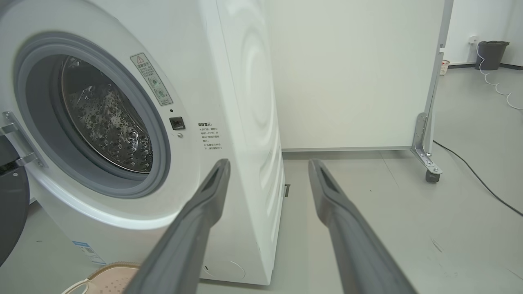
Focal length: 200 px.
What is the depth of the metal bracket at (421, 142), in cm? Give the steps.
True size ~ 20.9 cm
Edge pixels: (416, 120), (429, 172)
Apparent size = sqrt((429 - 416)**2 + (172 - 120)**2) = 54 px
Depth = focal length * true size / apparent size = 200 * 20.9 / 54 = 77.4 cm
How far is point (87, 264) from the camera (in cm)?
61.6
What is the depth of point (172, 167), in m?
0.365
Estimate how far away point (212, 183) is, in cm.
8.8
